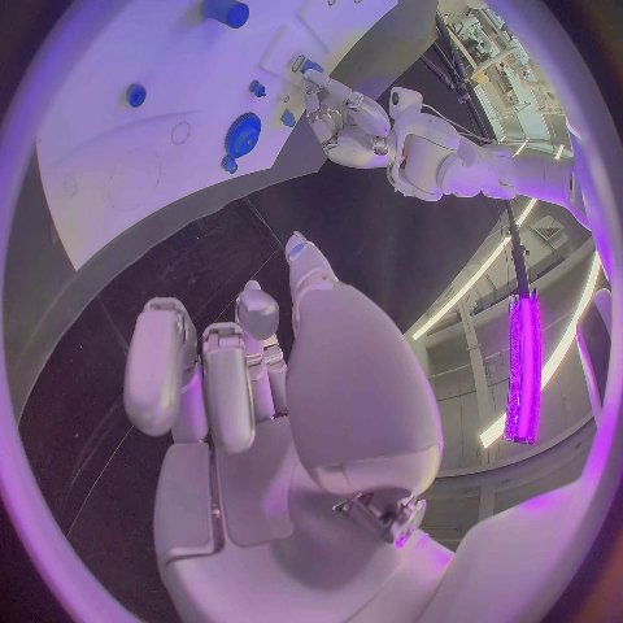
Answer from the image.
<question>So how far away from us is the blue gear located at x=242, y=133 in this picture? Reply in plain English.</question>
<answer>The depth is 18 cm.</answer>
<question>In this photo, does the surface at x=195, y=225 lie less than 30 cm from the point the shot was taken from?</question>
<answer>No</answer>
